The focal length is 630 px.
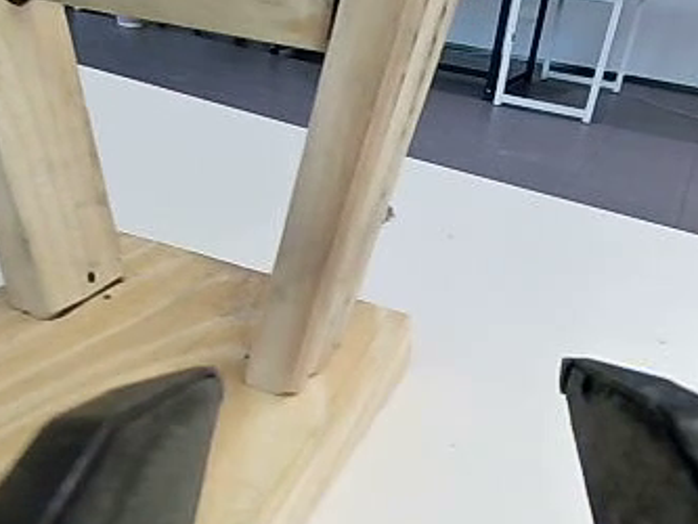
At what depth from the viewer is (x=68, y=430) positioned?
71 millimetres

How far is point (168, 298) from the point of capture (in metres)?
0.247

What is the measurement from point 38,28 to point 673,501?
0.699 ft

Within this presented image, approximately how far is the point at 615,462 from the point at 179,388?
0.189 feet

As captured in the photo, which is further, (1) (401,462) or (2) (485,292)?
(2) (485,292)

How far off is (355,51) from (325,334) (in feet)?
0.274

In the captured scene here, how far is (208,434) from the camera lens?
9.4 cm

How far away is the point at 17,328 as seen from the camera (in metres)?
0.229

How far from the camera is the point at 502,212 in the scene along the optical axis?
0.398m

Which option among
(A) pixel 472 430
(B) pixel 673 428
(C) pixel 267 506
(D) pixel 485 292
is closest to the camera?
(B) pixel 673 428

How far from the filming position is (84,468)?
0.065 meters

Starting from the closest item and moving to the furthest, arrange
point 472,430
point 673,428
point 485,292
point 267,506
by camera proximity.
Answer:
point 673,428 → point 267,506 → point 472,430 → point 485,292

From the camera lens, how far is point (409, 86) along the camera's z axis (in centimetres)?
16.5

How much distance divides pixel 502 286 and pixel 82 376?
199mm

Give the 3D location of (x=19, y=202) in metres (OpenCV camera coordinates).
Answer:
(-0.102, -0.018, 0.213)

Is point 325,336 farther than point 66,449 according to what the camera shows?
Yes

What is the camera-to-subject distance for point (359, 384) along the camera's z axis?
20.7 cm

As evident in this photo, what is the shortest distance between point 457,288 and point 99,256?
0.532 ft

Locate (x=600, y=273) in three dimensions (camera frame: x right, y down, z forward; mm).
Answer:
(138, 6, 338)

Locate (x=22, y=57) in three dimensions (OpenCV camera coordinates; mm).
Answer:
(-95, -60, 204)

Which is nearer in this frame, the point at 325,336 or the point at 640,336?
the point at 325,336

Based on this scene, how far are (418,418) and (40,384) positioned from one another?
0.123 metres

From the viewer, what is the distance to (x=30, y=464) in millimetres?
66
